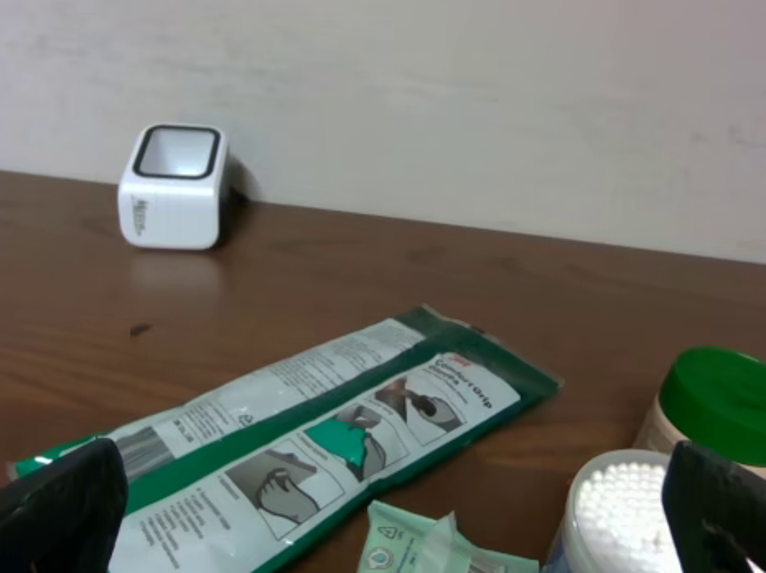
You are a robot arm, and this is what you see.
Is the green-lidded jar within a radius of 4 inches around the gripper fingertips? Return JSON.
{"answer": false}
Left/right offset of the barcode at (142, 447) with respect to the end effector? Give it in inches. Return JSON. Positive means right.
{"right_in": -5.2}
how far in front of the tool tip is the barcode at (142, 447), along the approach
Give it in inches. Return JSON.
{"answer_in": 6.0}
